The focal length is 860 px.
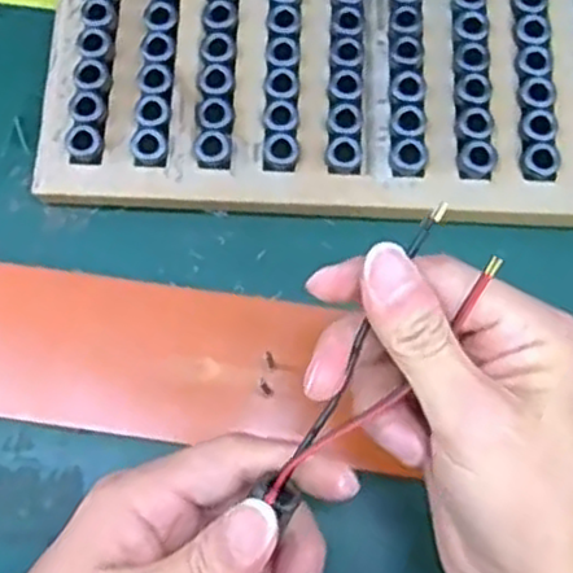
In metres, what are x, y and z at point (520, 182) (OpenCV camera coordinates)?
(0.112, -0.050, 0.411)

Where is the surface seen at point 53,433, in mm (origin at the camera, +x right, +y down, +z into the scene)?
(-109, 68, 410)

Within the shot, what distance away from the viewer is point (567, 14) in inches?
16.58

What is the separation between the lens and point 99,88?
1.370 ft

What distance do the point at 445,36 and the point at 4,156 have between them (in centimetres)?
23.2

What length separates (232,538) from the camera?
0.30 m

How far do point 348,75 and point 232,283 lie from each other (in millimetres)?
116

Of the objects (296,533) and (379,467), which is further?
(379,467)

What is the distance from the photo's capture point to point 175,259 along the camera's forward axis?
428 mm

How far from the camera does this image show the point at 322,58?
42.6cm

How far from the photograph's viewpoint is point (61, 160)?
413 millimetres

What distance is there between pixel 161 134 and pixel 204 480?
0.566ft

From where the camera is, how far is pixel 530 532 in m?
0.28

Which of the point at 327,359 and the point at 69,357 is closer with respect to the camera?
the point at 327,359

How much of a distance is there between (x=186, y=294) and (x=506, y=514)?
19.8cm

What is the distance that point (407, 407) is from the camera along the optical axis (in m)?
0.30

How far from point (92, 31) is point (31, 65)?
4.7 cm

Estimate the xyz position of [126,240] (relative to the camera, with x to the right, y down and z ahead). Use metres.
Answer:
(-0.080, -0.023, 0.428)

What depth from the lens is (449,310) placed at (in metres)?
0.30

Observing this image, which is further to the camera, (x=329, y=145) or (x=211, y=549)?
(x=329, y=145)

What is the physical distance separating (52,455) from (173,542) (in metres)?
0.11

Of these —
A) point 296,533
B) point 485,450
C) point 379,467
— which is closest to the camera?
point 485,450

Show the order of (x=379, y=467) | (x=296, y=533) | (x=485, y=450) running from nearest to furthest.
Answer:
(x=485, y=450)
(x=296, y=533)
(x=379, y=467)
